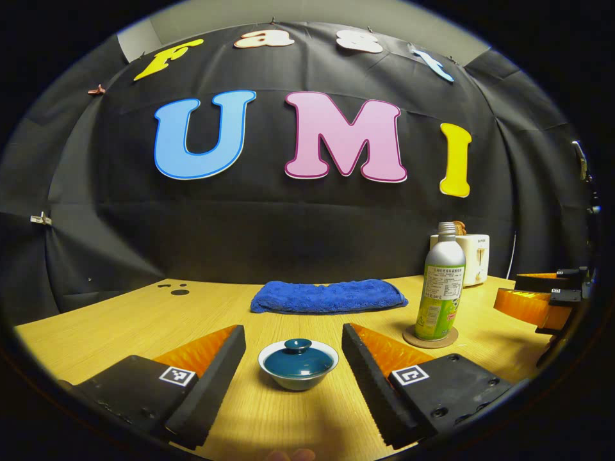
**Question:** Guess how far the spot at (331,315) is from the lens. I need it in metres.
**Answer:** Around 0.363 metres.

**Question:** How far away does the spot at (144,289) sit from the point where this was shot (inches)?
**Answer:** The camera is 17.9 inches from the spot at (144,289).

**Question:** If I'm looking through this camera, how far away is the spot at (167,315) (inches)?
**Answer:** About 12.0 inches.

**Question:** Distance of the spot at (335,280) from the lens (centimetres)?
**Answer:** It's about 59.2 centimetres away.

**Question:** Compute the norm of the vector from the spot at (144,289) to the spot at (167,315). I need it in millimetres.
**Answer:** Around 263 millimetres, point to point.

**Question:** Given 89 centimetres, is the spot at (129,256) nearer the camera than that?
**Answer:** Yep

